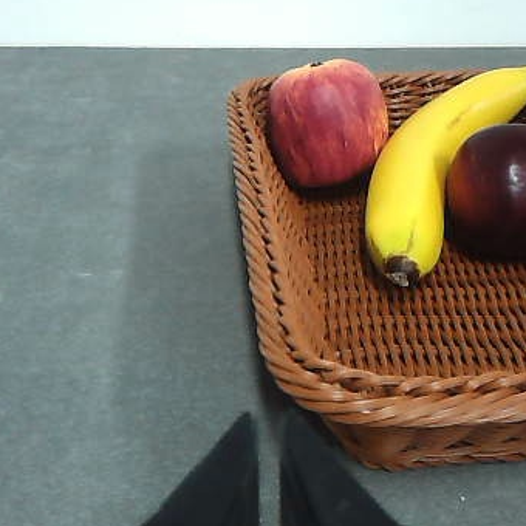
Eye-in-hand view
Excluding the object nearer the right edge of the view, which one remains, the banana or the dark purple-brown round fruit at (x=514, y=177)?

the banana

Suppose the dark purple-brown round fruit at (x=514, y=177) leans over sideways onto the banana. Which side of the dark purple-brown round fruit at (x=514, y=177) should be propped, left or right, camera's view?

left

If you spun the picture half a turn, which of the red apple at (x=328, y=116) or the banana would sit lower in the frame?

the red apple

